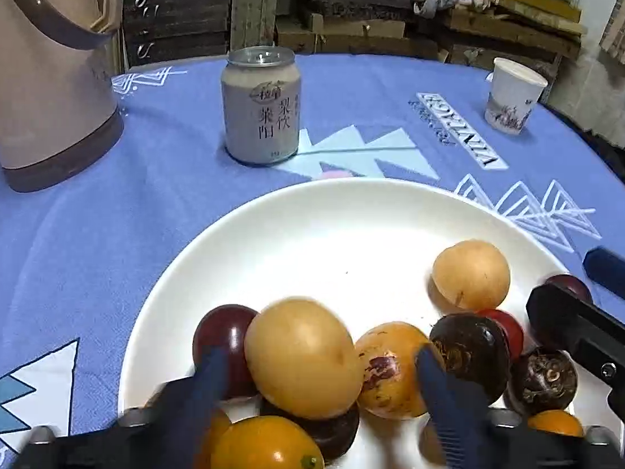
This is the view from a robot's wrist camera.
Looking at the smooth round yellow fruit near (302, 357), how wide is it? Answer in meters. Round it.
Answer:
Around 0.04 m, I'd say.
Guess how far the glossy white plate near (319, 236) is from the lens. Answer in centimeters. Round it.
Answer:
About 21 cm from the camera.
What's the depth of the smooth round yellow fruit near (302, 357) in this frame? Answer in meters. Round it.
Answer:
Around 0.11 m.
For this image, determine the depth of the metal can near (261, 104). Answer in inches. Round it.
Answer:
Looks like 9 in.
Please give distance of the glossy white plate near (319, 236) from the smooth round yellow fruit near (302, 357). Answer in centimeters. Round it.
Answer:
About 11 cm apart.
